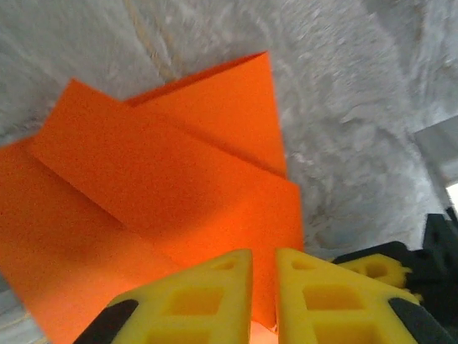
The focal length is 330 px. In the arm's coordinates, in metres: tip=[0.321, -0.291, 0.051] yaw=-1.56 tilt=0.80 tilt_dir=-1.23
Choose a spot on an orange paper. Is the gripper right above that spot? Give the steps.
Orange paper: pixel (199, 201)
Where the gripper would land: (205, 233)
Error right in the picture: about -0.002 m
Error up in the picture: about 0.012 m
Picture right, in the arm's axes = (cos(yaw), sin(yaw)) = (cos(-1.56), sin(-1.56)) = (0.011, -1.000)
Picture up, in the arm's axes = (-sin(yaw), cos(yaw)) = (1.000, 0.011)
Move = error right * picture right + error up * picture up = -0.002 * (0.011, -1.000) + 0.012 * (1.000, 0.011) = (0.012, 0.002) m
Target = tip + move = (0.321, -0.291) + (0.012, 0.002) = (0.333, -0.289) m
Length of the move = sqrt(0.012^2 + 0.002^2) = 0.012 m
Lined up (within 0.02 m)? 0.012 < 0.02, so yes
